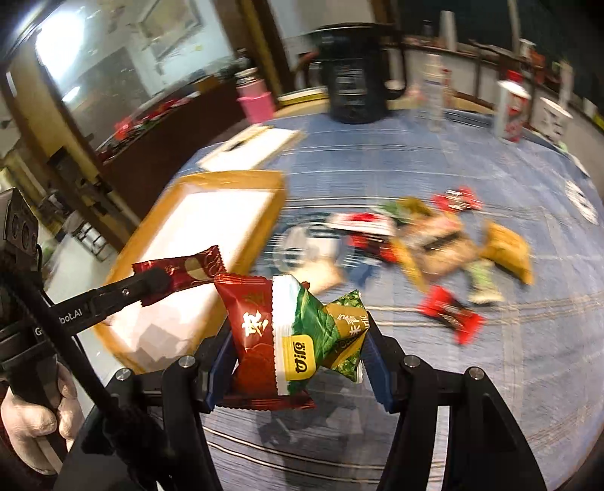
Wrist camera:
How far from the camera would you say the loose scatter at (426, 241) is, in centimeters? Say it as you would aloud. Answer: twenty-two centimetres
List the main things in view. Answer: A black gripper holding wrapped snacks, more snack packets, a shallow tray, a black jug-like appliance, a bottle and cups on a cloth-covered table.
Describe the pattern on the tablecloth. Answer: The blue cloth has thin pale lines running across it.
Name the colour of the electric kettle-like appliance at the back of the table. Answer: Black
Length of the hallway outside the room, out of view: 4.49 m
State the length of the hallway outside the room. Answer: 4.49 m
